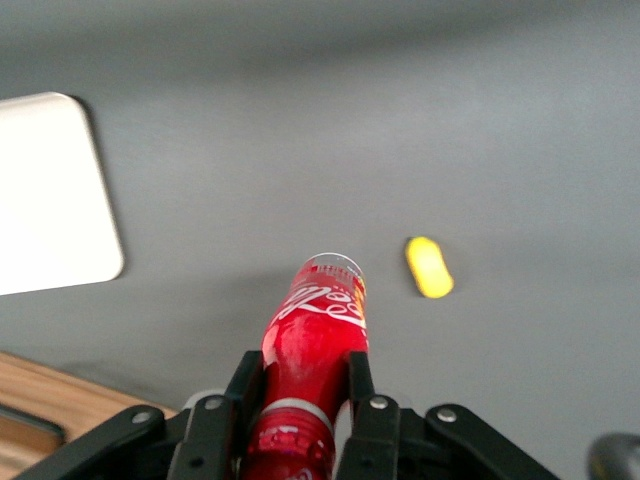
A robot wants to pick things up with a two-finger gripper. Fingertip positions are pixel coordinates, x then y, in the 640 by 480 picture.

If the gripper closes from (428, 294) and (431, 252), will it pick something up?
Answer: No

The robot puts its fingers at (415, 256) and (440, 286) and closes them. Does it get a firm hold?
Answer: No

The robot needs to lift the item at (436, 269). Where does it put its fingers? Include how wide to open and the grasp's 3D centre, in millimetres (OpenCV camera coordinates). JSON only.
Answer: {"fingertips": [[405, 274], [448, 256]], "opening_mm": 61, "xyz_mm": [136, 33, 513]}

